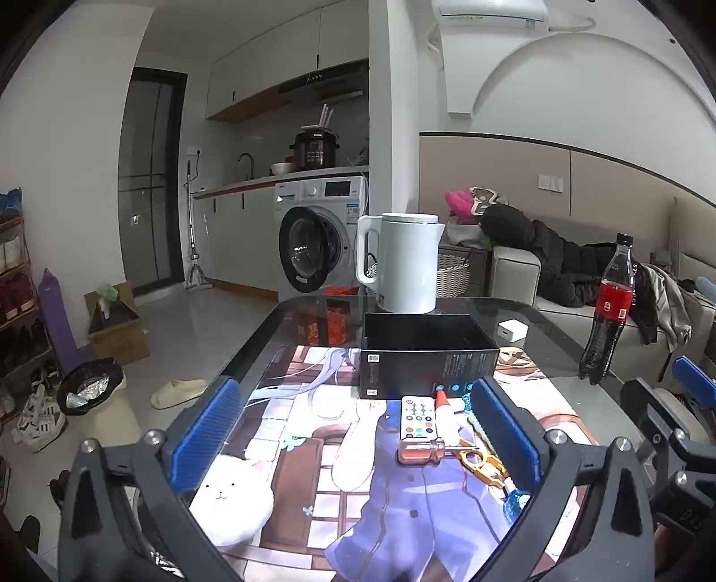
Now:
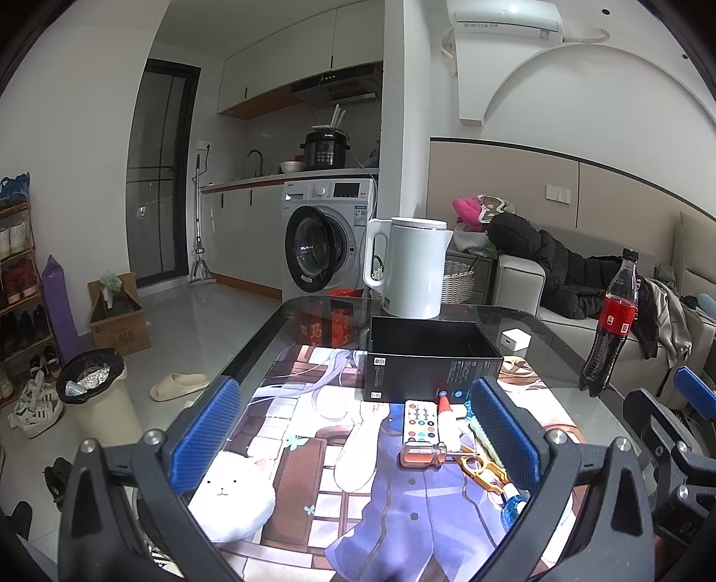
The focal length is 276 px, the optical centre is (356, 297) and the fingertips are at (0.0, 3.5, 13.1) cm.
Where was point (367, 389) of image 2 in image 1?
[362, 387]
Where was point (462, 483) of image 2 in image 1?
[462, 478]
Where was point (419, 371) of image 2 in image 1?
[415, 366]
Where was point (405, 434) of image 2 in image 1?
[403, 430]
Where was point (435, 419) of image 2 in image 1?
[432, 414]
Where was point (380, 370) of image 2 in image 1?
[375, 367]
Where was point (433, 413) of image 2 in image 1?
[430, 408]
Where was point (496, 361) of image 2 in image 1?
[493, 353]
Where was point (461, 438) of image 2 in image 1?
[460, 432]
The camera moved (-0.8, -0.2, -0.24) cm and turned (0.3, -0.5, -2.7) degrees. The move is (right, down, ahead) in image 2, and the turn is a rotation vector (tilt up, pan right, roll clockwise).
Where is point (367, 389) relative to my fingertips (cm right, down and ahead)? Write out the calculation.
Same point in image 1: (362, 387)
Lens distortion: small
Without the rotation = (362, 387) rotated by (-0.3, 0.5, 2.7) degrees = (360, 389)
Parallax in x = 360 − 367 = -7 px, too small to triangulate
Depth by eye ≈ 33.2 cm
Right of the camera ≈ 1.4 cm
Down from the camera ≈ 11.5 cm
Offset = (right, down, depth) − fingertips = (1.4, 11.5, 33.2) − (0.0, 3.5, 13.1) = (1.4, 8.0, 20.1) cm
Would closing now pinch that exact spot? no
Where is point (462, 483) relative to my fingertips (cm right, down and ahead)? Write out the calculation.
Same point in image 1: (462, 478)
Lens distortion: too large to triangulate
Depth by eye ≈ 21.1 cm
Right of the camera ≈ 10.5 cm
Down from the camera ≈ 18.3 cm
Offset = (right, down, depth) − fingertips = (10.5, 18.3, 21.1) − (0.0, 3.5, 13.1) = (10.5, 14.8, 8.0) cm
Would closing now pinch that exact spot? no
